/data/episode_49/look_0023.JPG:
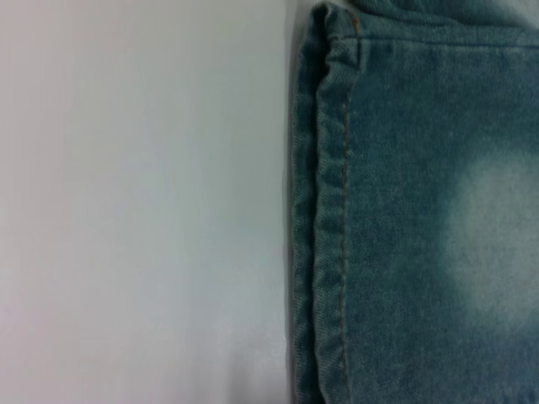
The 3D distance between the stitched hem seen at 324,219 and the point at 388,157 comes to 0.05 m.
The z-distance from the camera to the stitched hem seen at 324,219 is 0.19 m.
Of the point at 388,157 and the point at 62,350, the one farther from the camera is the point at 388,157.
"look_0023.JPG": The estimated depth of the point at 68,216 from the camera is 0.13 m.
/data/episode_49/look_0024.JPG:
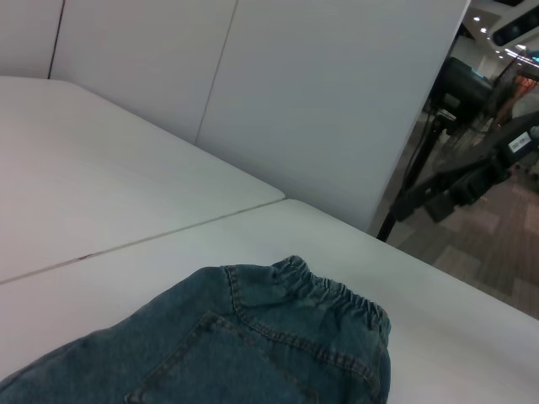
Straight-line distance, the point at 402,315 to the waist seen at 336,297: 0.14 m.
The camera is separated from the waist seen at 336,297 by 0.51 m.
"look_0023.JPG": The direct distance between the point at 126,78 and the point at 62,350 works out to 0.07 m.
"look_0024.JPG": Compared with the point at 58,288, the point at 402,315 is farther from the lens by 0.17 m.
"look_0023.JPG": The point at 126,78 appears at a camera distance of 0.14 m.
